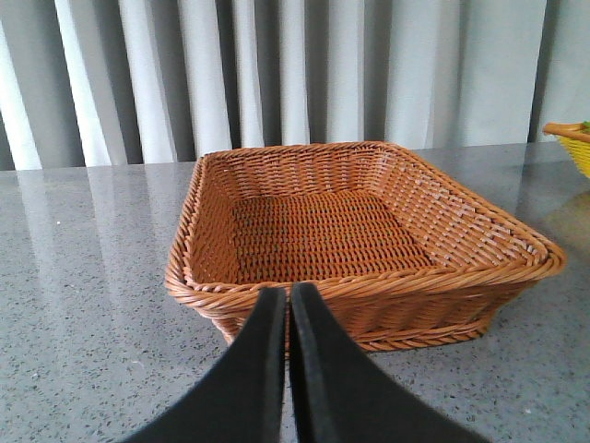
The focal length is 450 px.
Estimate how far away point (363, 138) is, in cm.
78.9
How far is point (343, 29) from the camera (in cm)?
71.0
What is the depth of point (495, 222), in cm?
33.5
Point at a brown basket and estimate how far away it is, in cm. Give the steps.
Location: (516, 250)
Opposite edges: (177, 234), (565, 257)
Span in the image = √((565 − 177)² + (257 − 234)²) = 389 px
Physical span ≈ 24.7 cm
Distance from the camera = focal length × physical span ÷ span in the image = 450 × 24.7 ÷ 389 = 28.6 cm
